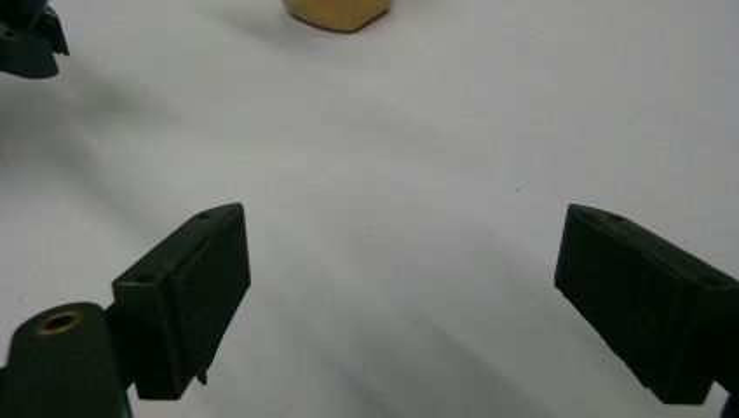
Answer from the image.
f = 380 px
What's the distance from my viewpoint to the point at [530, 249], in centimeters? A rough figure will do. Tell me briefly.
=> Approximately 15 centimeters.
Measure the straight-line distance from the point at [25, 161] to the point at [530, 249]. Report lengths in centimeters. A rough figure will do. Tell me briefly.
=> Close to 25 centimeters.
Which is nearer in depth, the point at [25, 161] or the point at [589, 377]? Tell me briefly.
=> The point at [589, 377] is closest.
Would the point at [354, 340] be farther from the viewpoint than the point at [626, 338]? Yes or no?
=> yes
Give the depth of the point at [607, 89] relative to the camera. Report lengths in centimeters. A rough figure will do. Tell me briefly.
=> About 21 centimeters.
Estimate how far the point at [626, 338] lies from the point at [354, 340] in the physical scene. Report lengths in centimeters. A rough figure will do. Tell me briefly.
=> My estimate is 8 centimeters.
